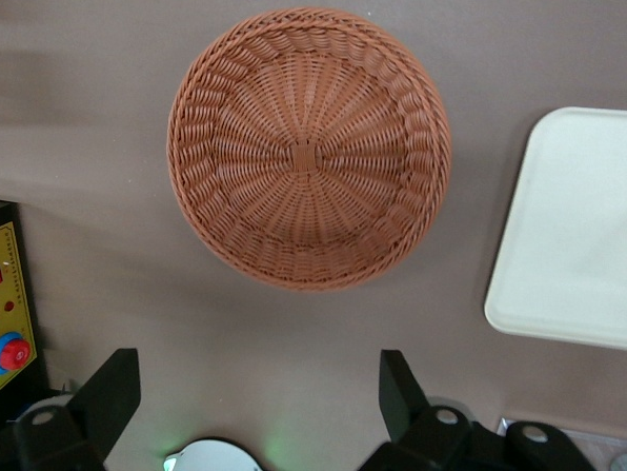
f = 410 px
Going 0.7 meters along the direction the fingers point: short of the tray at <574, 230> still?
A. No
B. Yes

A.

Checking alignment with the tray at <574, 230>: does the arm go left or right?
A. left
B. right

B.

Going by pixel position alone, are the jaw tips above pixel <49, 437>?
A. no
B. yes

B.

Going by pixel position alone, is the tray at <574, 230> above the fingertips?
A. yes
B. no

A.

